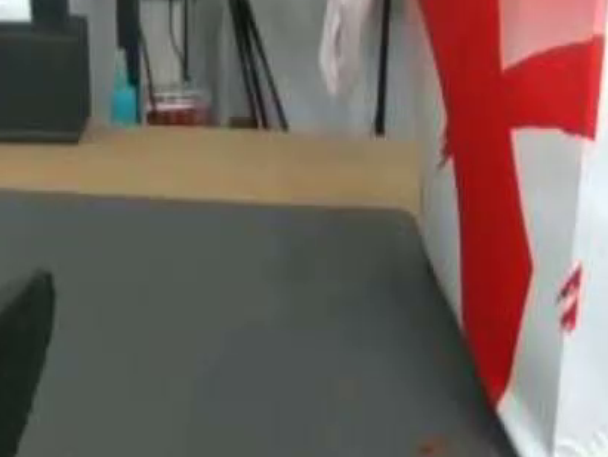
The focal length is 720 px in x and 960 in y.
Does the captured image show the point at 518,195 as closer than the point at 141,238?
Yes

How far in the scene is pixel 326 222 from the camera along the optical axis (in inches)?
25.49

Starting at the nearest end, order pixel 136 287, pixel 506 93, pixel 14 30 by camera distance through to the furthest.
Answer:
pixel 506 93, pixel 136 287, pixel 14 30

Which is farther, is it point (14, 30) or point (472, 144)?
point (14, 30)

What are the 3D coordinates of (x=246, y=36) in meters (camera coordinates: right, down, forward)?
(-0.222, -0.570, 2.900)

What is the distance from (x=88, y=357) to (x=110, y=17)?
40.92 inches

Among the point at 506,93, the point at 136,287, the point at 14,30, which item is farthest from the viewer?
the point at 14,30

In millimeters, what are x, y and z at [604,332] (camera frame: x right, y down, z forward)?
(128, 33, 305)

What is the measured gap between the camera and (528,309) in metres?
0.33

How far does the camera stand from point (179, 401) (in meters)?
0.38

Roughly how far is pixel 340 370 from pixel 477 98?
146 mm

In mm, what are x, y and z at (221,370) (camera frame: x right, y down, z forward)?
(-47, 61, 411)

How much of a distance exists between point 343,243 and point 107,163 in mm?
295

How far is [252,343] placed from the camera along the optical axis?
0.44 m

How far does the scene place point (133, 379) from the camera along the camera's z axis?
39.9 cm

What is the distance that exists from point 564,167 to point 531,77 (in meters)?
0.03

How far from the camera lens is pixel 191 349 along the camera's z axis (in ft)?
1.41

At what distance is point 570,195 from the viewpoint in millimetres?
303

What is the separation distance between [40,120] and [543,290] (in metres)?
0.63

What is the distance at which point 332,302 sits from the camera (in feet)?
1.64

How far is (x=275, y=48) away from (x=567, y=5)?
9.355 ft

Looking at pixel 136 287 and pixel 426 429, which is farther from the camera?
pixel 136 287

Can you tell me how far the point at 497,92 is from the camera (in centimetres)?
32.7
